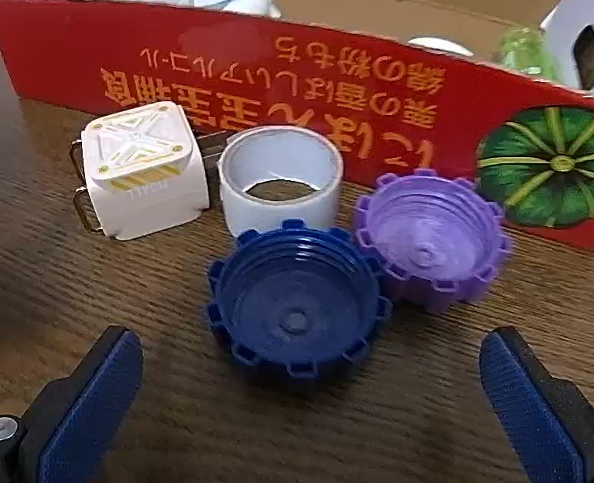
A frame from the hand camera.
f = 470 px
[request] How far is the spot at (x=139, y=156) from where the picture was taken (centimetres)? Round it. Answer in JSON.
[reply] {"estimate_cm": 16}
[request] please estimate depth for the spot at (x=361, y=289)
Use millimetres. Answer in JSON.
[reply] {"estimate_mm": 142}
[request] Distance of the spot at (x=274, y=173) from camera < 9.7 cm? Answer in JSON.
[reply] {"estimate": false}
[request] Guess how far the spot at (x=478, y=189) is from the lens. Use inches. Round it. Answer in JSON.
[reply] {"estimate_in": 7}
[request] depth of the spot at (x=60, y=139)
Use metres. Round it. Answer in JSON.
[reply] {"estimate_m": 0.21}
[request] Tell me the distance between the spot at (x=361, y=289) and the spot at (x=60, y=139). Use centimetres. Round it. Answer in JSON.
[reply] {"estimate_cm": 17}
